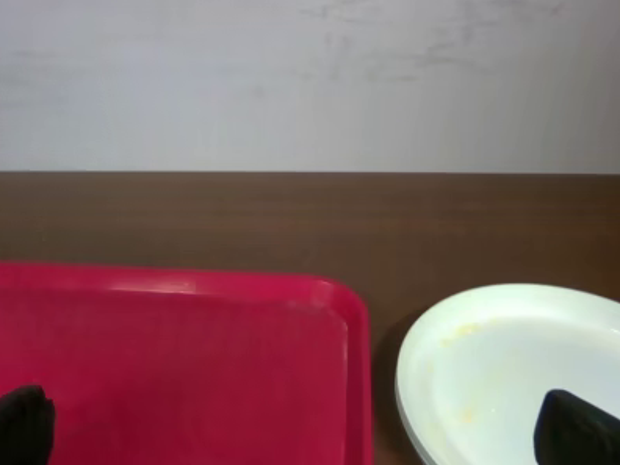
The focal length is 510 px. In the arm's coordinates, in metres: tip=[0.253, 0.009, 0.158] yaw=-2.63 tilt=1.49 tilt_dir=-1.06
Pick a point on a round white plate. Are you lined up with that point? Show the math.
Round white plate: pixel (509, 343)
Going straight down, the gripper lands: below the image
Offset right in the image ≈ 0.140 m
Offset up in the image ≈ 0.192 m
Image right, in the arm's axes = (cos(yaw), sin(yaw)) = (cos(-2.63), sin(-2.63)) = (-0.872, -0.490)
Image up, in the arm's axes = (-sin(yaw), cos(yaw)) = (0.490, -0.872)
Move = offset right × image right + offset up × image up = 0.140 × (-0.872, -0.490) + 0.192 × (0.490, -0.872) = (-0.028, -0.236) m
Goal = tip + move = (0.253, 0.009) + (-0.028, -0.236) = (0.225, -0.227) m
Length of the move = √((-0.028)² + (-0.236)²) = 0.238 m
Lined up (within 0.02 m)? 0.238 ≥ 0.02, so no
